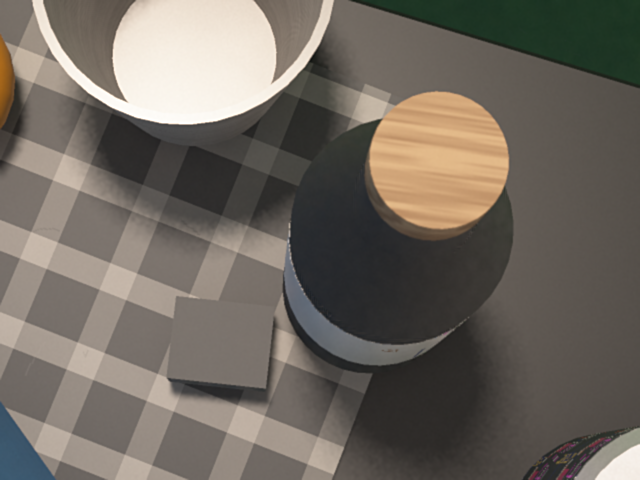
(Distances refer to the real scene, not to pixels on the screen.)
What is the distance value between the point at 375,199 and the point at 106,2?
233 millimetres

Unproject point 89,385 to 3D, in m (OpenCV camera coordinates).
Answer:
(-0.079, 0.050, 0.590)

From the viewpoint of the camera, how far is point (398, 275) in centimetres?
42.6

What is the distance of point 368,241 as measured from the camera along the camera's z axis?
418mm

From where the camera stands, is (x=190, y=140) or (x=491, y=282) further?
(x=190, y=140)

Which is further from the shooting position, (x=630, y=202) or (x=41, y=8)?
(x=630, y=202)

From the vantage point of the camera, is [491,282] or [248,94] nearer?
[491,282]

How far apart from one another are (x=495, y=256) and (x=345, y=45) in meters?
0.185

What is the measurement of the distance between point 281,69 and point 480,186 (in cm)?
22.0

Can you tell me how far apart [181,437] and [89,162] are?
0.331 feet

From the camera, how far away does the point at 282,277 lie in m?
0.598

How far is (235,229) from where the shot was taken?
1.967 ft

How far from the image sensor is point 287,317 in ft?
1.954

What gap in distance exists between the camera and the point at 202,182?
0.601 meters

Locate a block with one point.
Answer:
(220,344)

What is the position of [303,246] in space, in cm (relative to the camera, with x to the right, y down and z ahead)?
(-0.4, 0.2, 45.3)

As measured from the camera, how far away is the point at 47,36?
1.659 ft

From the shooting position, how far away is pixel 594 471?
48.6 centimetres
